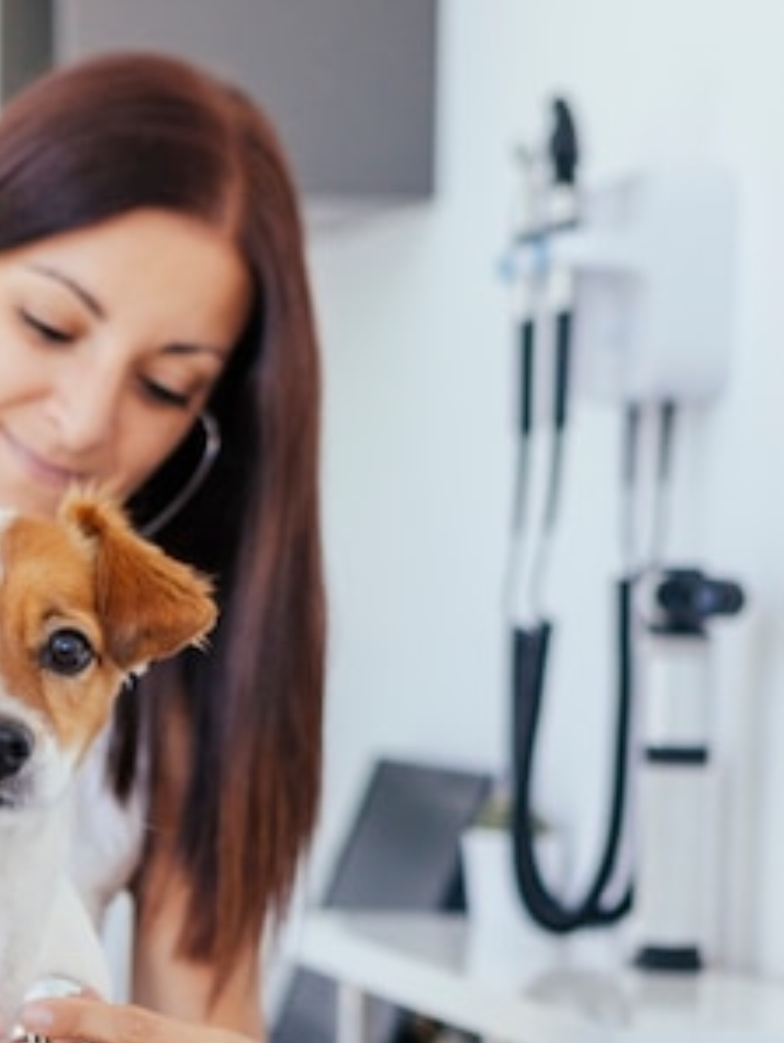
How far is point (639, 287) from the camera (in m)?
2.172
